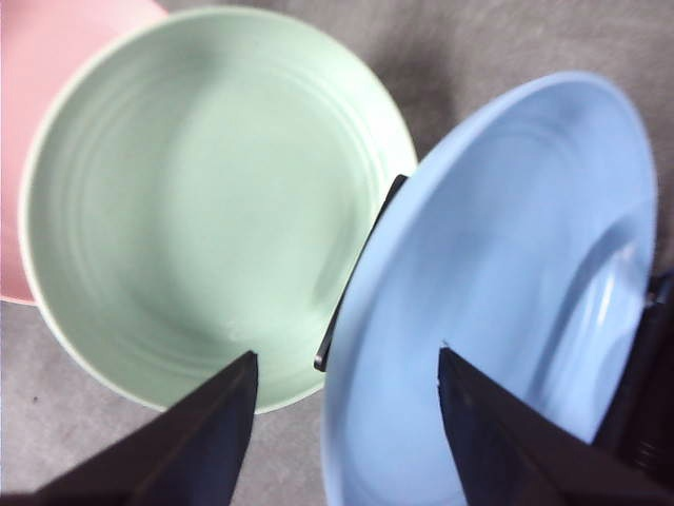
* **the surface at x=540, y=71 vs the surface at x=172, y=289 depth delta:** 5.5 centimetres
* **the surface at x=288, y=394 / the surface at x=243, y=16 distance:** 18.9 centimetres
* **the surface at x=243, y=16 observed depth:** 21.4 centimetres
